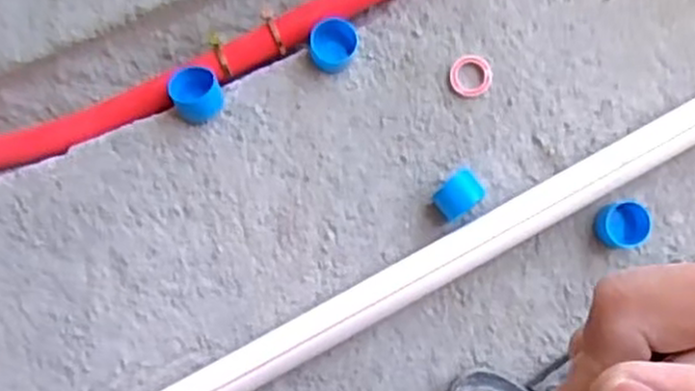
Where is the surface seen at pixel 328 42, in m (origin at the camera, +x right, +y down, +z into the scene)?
(-0.011, -0.091, 0.462)

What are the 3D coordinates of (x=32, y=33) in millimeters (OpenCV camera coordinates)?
(-189, -98, 474)

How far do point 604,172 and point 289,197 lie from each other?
0.619ft

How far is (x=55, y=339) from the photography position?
0.464 metres

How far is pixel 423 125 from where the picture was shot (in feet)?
1.570

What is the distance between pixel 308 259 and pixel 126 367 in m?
0.125

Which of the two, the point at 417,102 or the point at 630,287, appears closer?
the point at 630,287

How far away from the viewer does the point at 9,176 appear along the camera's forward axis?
476 mm

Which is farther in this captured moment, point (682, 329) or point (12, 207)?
point (12, 207)

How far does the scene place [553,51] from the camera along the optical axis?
1.578ft

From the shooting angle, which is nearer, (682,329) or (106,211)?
(682,329)

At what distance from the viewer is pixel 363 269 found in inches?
18.55

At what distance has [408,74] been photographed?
0.479m

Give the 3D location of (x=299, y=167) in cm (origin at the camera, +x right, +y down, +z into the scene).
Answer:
(-2.9, -1.7, 47.3)

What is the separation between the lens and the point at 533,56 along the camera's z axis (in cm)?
48.1

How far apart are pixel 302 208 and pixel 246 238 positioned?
38 mm

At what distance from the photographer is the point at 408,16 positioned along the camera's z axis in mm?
483

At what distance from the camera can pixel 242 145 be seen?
47.3 cm

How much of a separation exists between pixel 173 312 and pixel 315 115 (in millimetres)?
147

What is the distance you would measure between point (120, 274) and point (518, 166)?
0.251m

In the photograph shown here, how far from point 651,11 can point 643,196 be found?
4.65 inches
